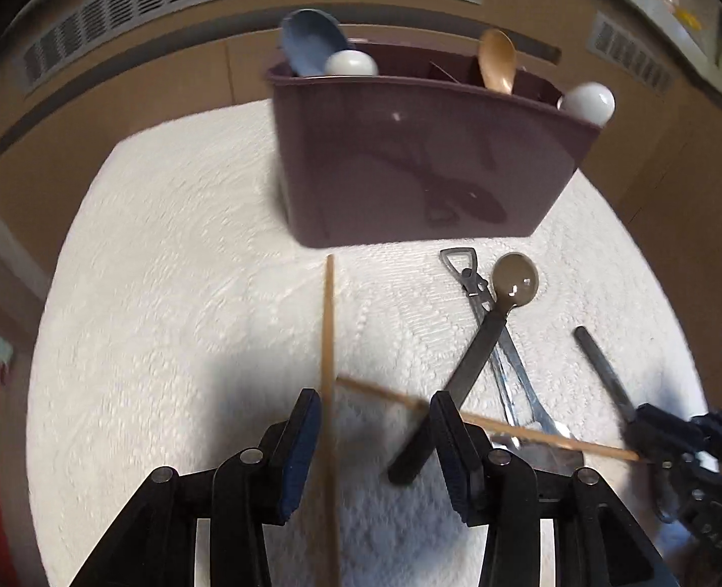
What's the length of the vector from the point at (168, 439) to the point at (327, 298) in cm? Leave out the unit. -> 12
distance from the point at (543, 362) to the point at (180, 120) in cm? Leave out the unit. -> 45
how far away is the point at (206, 263) from the camera in this shot
Use cm. Leave out the unit. -> 18
Of the two, the point at (180, 120) and the point at (349, 224), which is closest to the camera? -> point at (349, 224)
The point at (168, 439) — depth in cm? Leave out the unit. -> 12
distance from camera to the point at (493, 334) in cm? Leave out the unit. -> 16
